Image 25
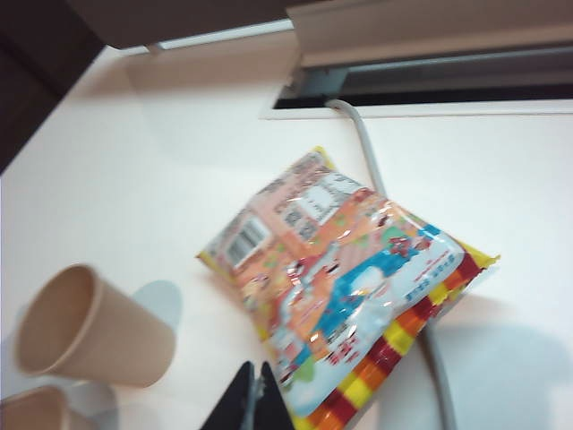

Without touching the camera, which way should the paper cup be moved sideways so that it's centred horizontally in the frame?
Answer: right
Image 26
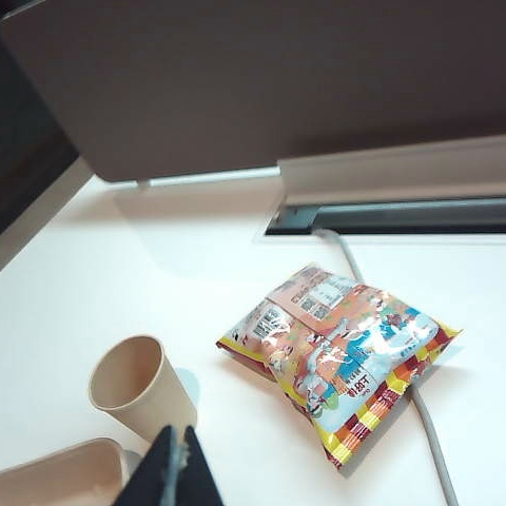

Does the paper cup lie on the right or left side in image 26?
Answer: left
